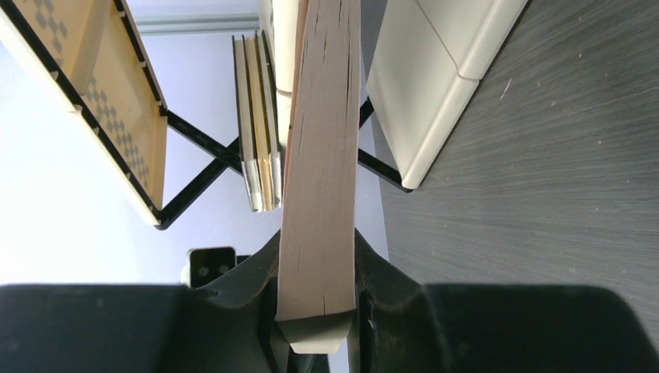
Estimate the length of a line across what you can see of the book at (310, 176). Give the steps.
True span ~ 2.1 cm
Edge pixels: (284, 176), (355, 177)
Span in the image = sqrt((355 - 284)**2 + (177 - 176)**2) = 71 px
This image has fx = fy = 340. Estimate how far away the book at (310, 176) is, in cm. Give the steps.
Distance = focal length * true span / span in the image = 340 * 2.1 / 71 = 10.1 cm
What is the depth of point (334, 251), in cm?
9.4
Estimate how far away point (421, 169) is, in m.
0.519
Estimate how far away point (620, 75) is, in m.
0.236
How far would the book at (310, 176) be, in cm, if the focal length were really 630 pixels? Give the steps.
Distance = focal length * true span / span in the image = 630 * 2.1 / 71 = 18.6 cm
